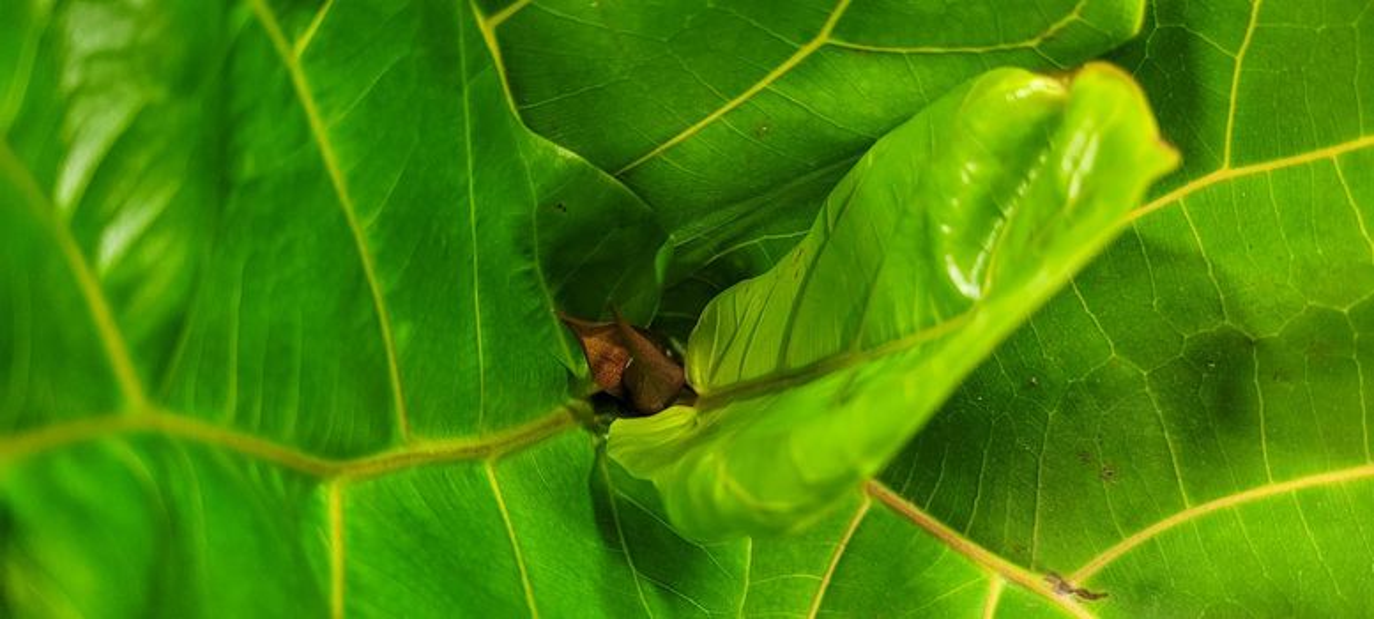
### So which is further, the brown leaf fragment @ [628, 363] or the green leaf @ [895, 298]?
brown leaf fragment

